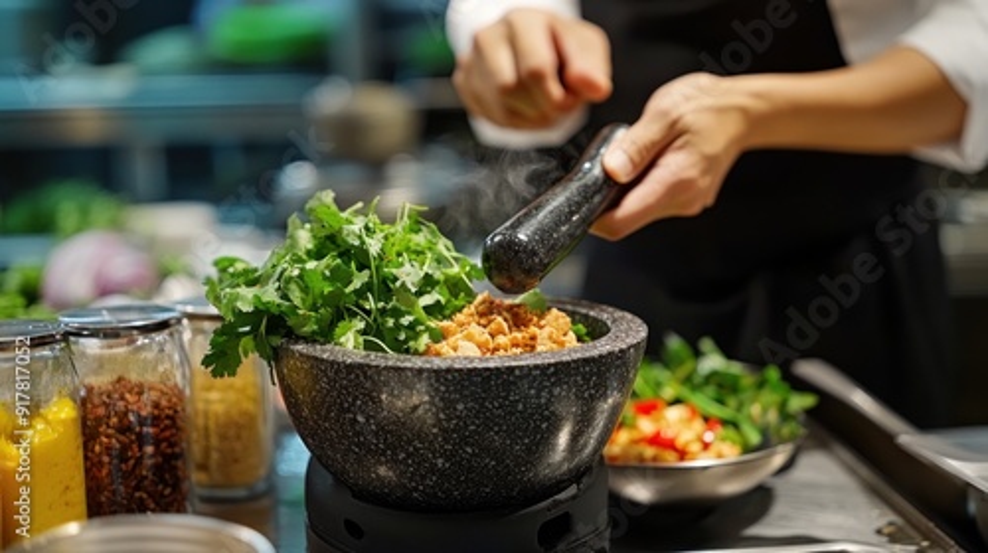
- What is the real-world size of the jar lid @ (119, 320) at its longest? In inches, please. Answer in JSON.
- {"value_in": 2.6}
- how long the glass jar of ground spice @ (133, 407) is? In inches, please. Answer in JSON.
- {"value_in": 4.6}
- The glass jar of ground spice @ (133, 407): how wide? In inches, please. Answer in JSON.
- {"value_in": 2.3}
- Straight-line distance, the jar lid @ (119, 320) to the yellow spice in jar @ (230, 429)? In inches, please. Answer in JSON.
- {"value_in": 4.6}
